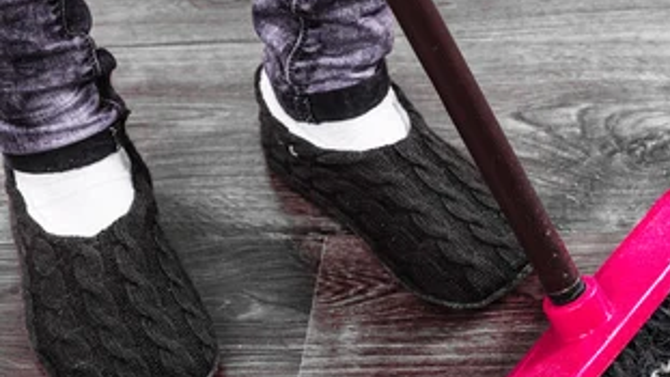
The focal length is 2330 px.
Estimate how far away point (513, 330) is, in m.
1.599
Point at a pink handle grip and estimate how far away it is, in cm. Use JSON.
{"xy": [582, 341], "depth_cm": 147.6}
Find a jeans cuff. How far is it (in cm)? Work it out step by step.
Location: (339, 100)
Edge pixels: (287, 113), (388, 87)
Apparent span = sqrt((388 - 287)**2 + (113 - 87)**2) = 104 px
Real span ~ 7.2 cm
Distance = focal length * real span / apparent span = 2330 * 7.2 / 104 = 161.3 cm
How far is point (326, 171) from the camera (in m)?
1.622
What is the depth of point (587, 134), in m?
1.721
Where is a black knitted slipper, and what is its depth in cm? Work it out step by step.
Location: (408, 210)
Edge pixels: (257, 100), (522, 278)
Apparent span = sqrt((522 - 257)**2 + (278 - 100)**2) = 319 px
Real span ~ 22.1 cm
Distance = focal length * real span / apparent span = 2330 * 22.1 / 319 = 161.4 cm
